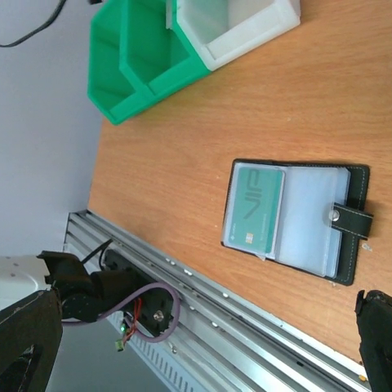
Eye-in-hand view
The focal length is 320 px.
(1) Depth estimate for the metal rail @ x=216, y=285, please. (Unit: centimetres) Tell me briefly.
Solution: Depth: 39.1cm.
(2) Estimate depth: the card holder @ x=298, y=220. (Unit: centimetres) Tell me briefly.
Solution: 29.9cm, roughly.
(3) Depth check: is point x=216, y=137 in front of the teal card @ x=255, y=214 from the camera's point of view?
Solution: no
(4) How far does the camera sit from point x=200, y=353 in centimetres? Tell me briefly.
Solution: Around 39.8cm.
